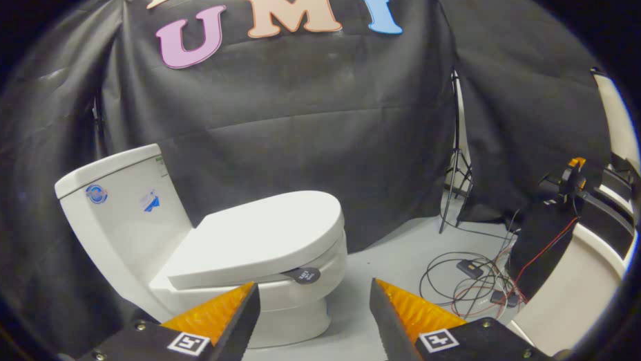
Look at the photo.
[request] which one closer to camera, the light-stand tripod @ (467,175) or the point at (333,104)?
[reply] the point at (333,104)
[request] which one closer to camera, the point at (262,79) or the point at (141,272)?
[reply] the point at (141,272)
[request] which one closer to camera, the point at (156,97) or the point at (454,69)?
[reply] the point at (156,97)
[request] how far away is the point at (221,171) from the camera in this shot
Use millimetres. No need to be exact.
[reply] 825 mm
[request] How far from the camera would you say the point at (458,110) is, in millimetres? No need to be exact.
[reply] 938 mm
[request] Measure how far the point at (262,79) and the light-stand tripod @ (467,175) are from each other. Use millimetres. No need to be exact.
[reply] 1181 mm
